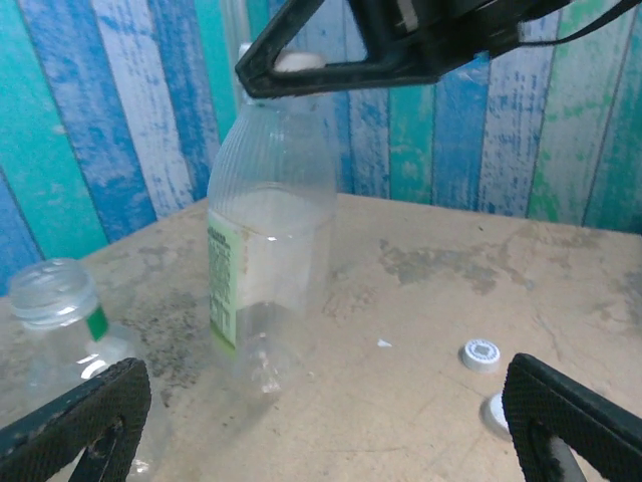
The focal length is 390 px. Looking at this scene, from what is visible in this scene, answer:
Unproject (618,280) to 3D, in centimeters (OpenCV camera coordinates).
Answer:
(33.5, 4.4, 43.9)

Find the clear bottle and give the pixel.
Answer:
(271, 241)

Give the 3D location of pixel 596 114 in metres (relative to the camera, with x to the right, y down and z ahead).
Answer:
(0.382, -0.177, 0.541)

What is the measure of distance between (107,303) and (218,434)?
0.256 meters

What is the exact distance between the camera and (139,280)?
1.681ft

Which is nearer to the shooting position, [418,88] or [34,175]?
[34,175]

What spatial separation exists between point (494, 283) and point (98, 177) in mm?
585

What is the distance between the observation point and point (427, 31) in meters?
0.142

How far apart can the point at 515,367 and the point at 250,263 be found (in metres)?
0.144

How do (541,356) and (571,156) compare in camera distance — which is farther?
(571,156)

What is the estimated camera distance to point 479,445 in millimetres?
278

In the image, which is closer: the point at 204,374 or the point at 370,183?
the point at 204,374

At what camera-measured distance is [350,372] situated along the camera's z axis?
34.9 centimetres

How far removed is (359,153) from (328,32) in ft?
0.720

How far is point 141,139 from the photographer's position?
2.146 feet

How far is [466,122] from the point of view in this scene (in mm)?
633

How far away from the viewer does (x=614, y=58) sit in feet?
1.656

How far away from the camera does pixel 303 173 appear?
0.198 meters
